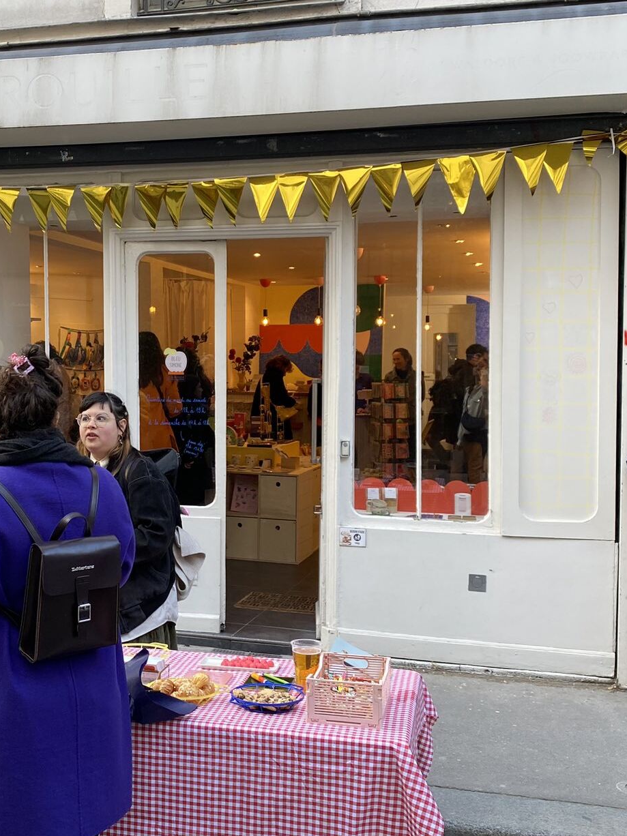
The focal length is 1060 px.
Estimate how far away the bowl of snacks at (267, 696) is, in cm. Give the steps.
Endpoints: (230, 696), (304, 696)
Real size ≈ 26.1 cm
Size in the image = 304 - 230 = 74 px
Distance = focal length × real size / size in the image = 1060 × 26.1 / 74 = 373.9 cm
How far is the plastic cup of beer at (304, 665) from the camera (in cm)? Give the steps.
Endpoints: (300, 638), (304, 687)
Real size ≈ 17.5 cm
Size in the image = √((304 - 300)² + (687 - 638)²) = 49 px
Distance = focal length × real size / size in the image = 1060 × 17.5 / 49 = 378.6 cm
